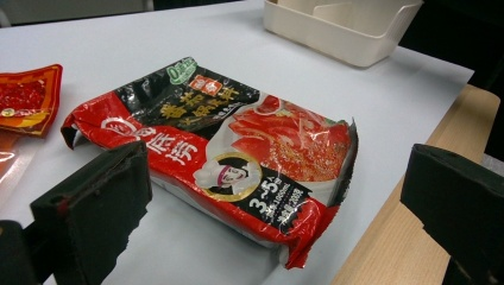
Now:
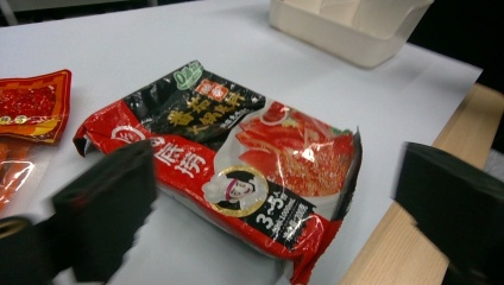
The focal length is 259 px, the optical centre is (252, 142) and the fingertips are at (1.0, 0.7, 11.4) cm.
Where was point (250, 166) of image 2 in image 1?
[243, 153]
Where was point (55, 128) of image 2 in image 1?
[43, 121]
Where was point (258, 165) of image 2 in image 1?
[251, 152]
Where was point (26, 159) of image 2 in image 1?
[11, 151]
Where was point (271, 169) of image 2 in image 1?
[265, 155]
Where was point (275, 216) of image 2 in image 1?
[269, 200]
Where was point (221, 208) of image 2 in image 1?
[213, 193]
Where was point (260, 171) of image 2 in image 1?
[254, 157]
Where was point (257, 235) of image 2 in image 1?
[250, 220]
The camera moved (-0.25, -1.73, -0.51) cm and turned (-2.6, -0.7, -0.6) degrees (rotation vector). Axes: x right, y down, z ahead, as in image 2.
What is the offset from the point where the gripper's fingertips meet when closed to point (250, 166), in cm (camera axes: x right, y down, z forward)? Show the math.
Same point in image 1: (243, 153)
Lens distortion: small
Without the rotation = (243, 153) rotated by (2.6, 0.7, 0.6) degrees = (246, 141)
Shift in y = 141 − 166 = -25 px
Pixels from centre = 141 − 142 = -1 px
Depth = (focal length × move down − pixels from centre × move ahead) / shift = (259 × (-1.73) − (-1) × (-0.51)) / (-25) = (-448.07 − 0.51) / (-25) = -448.58 / (-25) = 17.9 cm
Right of the camera = (x − centre x) × depth / focal length = (250 − 252) × 17.9 / 259 = -0.1 cm
Down from the camera = (y − centre y) × depth / focal length = (166 − 142) × 17.9 / 259 = 1.7 cm
Offset = (right, down, depth) − fingertips = (-0.1, 1.7, 17.9) − (1.0, 0.7, 11.4) = (-1.1, 1.0, 6.5) cm
Between the fingers? no
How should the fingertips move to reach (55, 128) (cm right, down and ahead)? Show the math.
Same point in image 1: (43, 121)
Lens distortion: small
Without the rotation = (43, 121) rotated by (2.6, 0.7, 0.6) degrees = (47, 107)
Shift in y = 107 − 128 = -21 px
Pixels from centre = 107 − 142 = -35 px
Depth = (focal length × move down − pixels from centre × move ahead) / shift = (259 × (-1.73) − (-35) × (-0.51)) / (-21) = (-448.07 − 17.85) / (-21) = -465.92 / (-21) = 22.2 cm
Right of the camera ≈ -17.1 cm
Down from the camera ≈ -1.2 cm
Offset = (right, down, depth) − fingertips = (-17.1, -1.2, 22.2) − (1.0, 0.7, 11.4) = (-18.1, -1.9, 10.8) cm
Between the fingers? no
